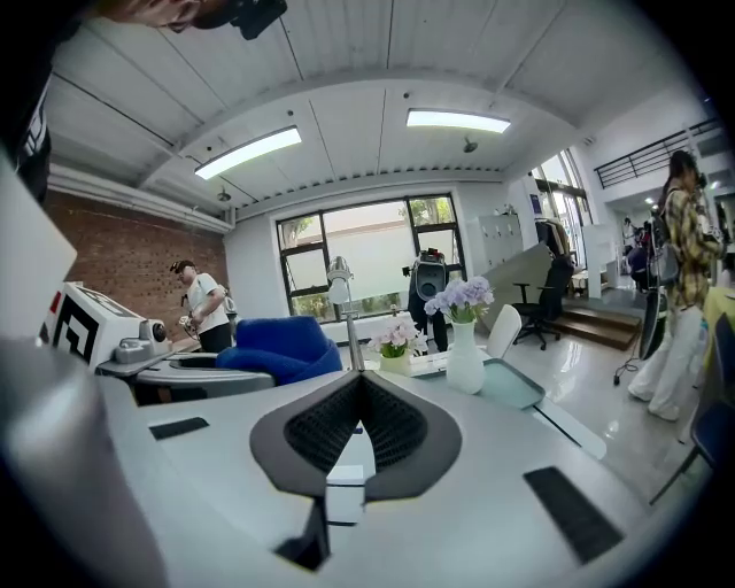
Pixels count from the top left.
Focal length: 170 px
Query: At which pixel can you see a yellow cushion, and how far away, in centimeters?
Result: Not in view.
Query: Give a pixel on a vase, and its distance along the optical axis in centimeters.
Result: (x=465, y=357), 39 centimetres
